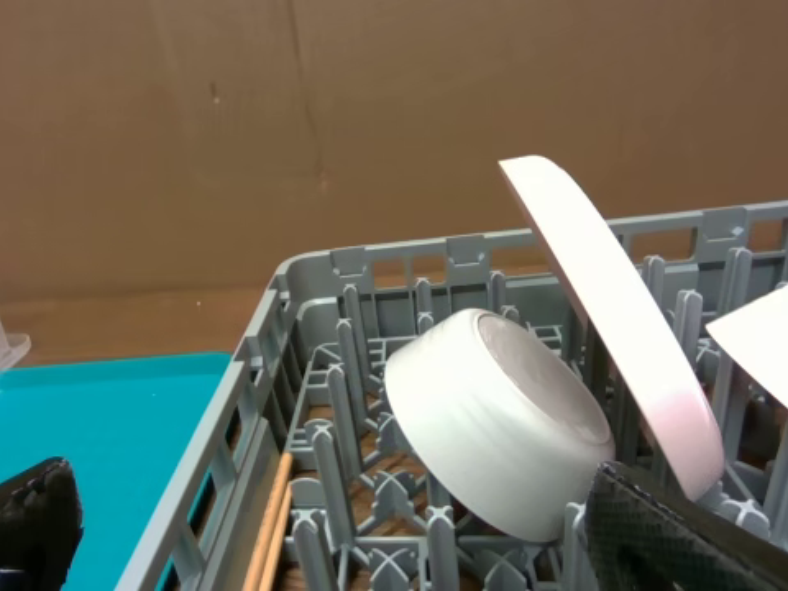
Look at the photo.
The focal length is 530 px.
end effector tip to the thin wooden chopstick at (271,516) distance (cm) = 22.7
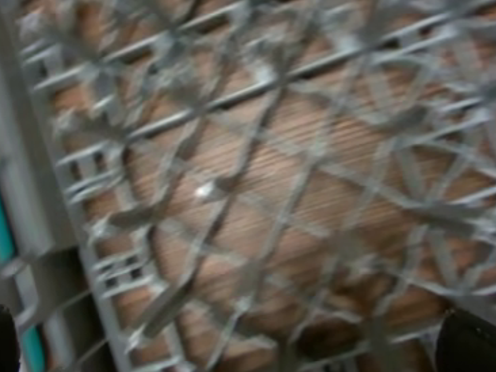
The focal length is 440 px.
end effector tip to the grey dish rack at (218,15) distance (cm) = 22.3
